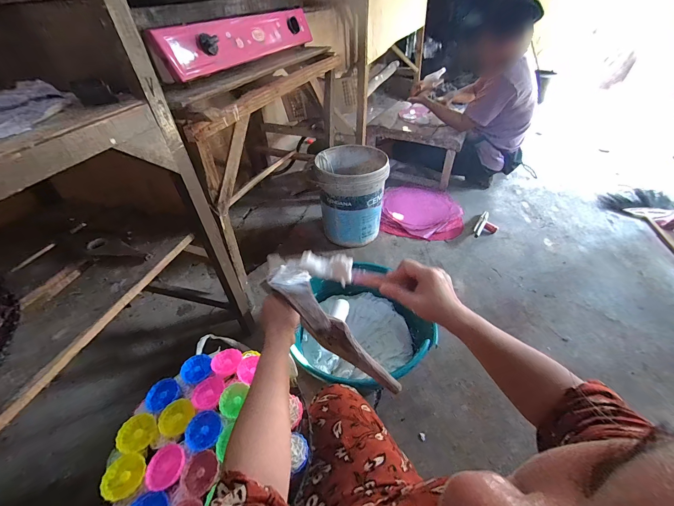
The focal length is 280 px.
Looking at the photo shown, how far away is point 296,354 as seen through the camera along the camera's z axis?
2.441 feet

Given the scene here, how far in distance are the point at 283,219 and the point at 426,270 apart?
4.110 feet

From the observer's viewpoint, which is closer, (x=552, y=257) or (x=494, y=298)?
(x=494, y=298)

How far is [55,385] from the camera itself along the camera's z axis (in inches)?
34.85

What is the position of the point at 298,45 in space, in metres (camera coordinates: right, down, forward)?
(-0.143, -0.767, 1.046)

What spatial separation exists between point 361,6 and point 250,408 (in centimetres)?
137.0

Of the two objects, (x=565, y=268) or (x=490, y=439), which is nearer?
(x=490, y=439)

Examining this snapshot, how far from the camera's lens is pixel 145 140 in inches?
19.81

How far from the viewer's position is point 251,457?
12.54 inches

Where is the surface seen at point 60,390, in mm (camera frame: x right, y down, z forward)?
(-855, 424, 876)

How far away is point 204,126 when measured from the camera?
62.7 centimetres

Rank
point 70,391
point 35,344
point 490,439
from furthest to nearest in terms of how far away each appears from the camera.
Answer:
point 70,391, point 490,439, point 35,344

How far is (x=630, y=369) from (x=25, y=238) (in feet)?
5.805

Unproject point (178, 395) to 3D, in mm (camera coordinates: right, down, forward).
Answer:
(-316, 284, 565)

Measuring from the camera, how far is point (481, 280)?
1.166m

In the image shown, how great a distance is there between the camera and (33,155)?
35.9 centimetres

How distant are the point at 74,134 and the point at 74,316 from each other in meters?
0.335

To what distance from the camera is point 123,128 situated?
1.522 ft

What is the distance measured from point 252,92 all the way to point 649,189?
6.373 ft

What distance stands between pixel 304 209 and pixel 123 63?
1120mm

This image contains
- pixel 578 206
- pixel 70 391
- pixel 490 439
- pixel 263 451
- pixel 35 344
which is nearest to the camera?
pixel 263 451

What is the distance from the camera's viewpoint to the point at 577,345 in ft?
3.027
